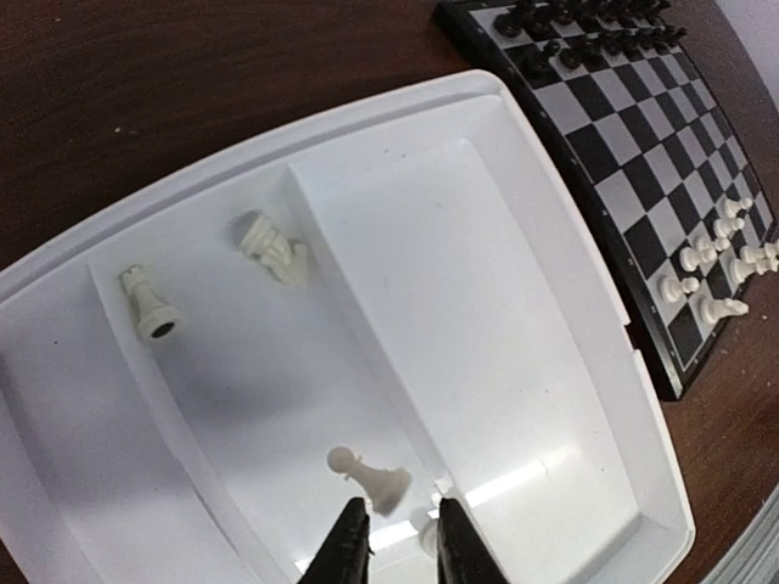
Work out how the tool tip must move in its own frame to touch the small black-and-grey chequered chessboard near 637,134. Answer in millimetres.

Right 156 millimetres, then up 97 millimetres, then forward 194 millimetres

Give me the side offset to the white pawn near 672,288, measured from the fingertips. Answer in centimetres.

Right 15.8 centimetres

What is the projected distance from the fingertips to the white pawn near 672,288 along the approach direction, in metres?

Roughly 0.130 metres

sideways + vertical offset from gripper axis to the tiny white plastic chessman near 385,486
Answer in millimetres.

Left 8 millimetres, then down 46 millimetres

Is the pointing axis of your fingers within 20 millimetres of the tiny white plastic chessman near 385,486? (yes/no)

No

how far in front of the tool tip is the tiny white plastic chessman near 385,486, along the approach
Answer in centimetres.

Roughly 5.0 centimetres

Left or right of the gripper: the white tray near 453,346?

Right

